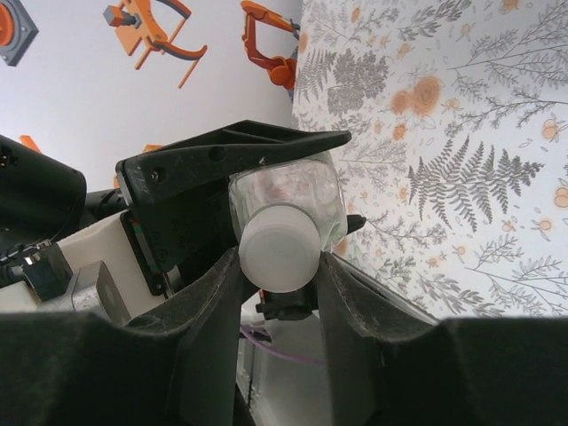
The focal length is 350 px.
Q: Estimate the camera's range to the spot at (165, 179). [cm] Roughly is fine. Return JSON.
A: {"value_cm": 17}
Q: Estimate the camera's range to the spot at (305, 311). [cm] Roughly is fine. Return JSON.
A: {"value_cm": 53}
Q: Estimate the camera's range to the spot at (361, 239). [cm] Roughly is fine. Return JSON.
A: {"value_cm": 53}
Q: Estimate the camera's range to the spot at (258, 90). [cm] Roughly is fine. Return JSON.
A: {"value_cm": 77}
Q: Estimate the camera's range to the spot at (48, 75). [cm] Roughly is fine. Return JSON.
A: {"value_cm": 61}
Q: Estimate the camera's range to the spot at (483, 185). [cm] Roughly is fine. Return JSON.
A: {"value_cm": 35}
